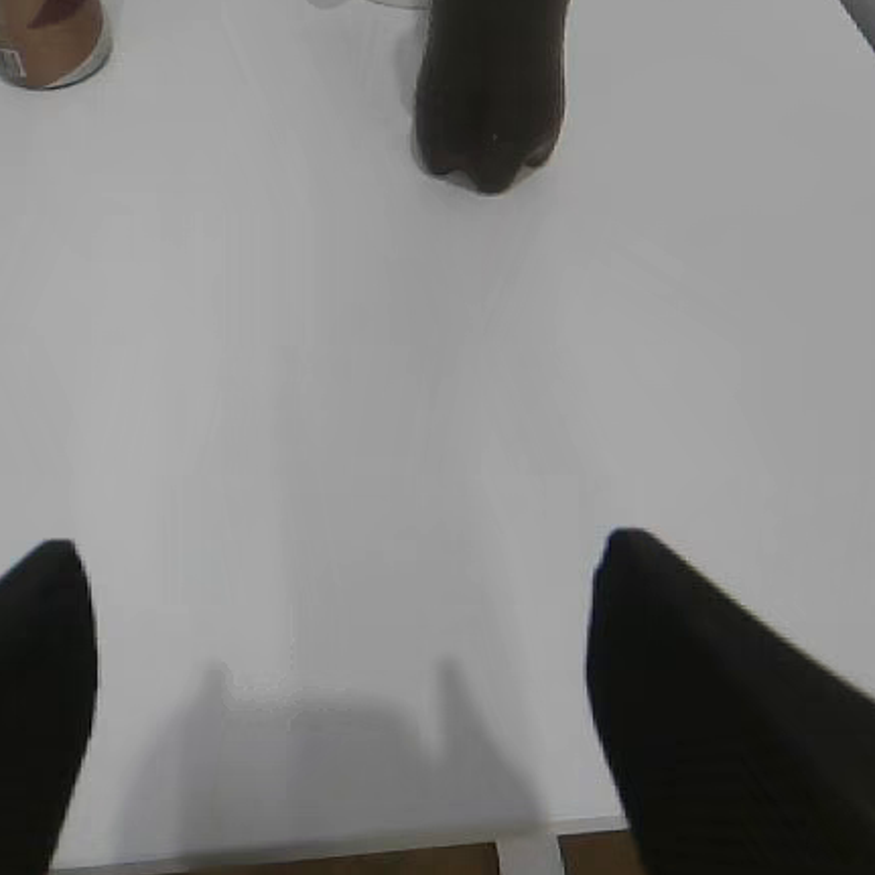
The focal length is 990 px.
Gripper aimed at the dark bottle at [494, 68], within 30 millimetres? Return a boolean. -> False
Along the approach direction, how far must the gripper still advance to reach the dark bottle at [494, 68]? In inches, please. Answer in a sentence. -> The forward offset of the dark bottle at [494, 68] from the gripper's fingertips along the gripper's axis is 10.6 inches.
